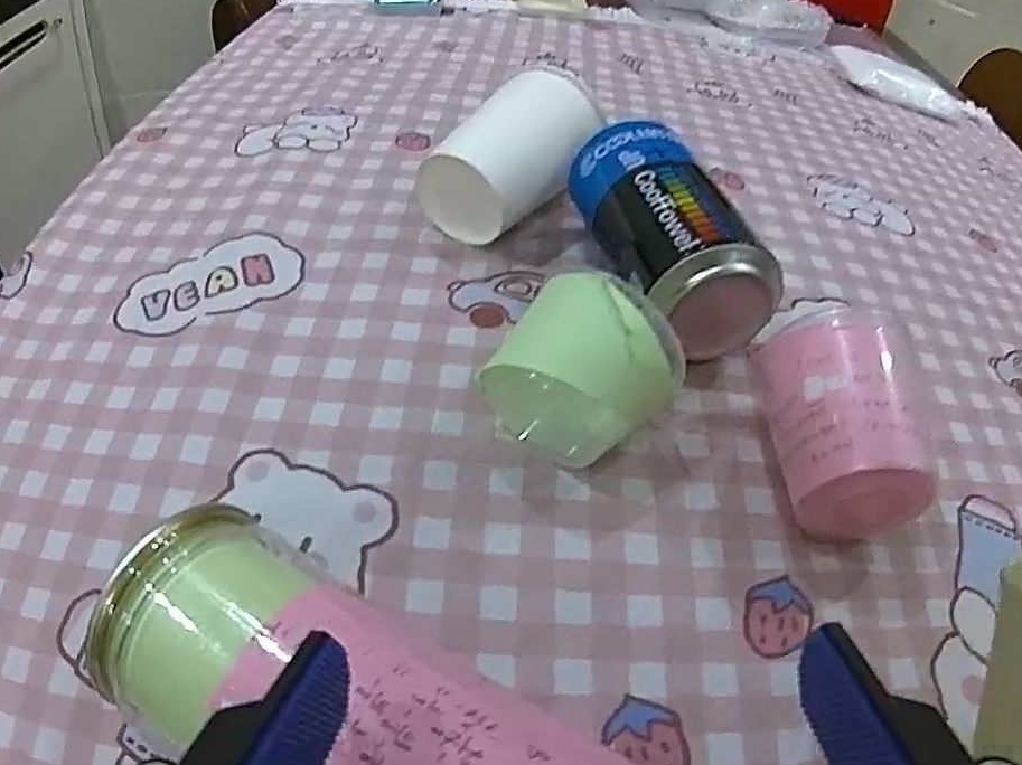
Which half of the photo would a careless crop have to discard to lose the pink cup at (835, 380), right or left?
right
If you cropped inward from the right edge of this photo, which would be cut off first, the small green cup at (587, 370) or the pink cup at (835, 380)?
the pink cup
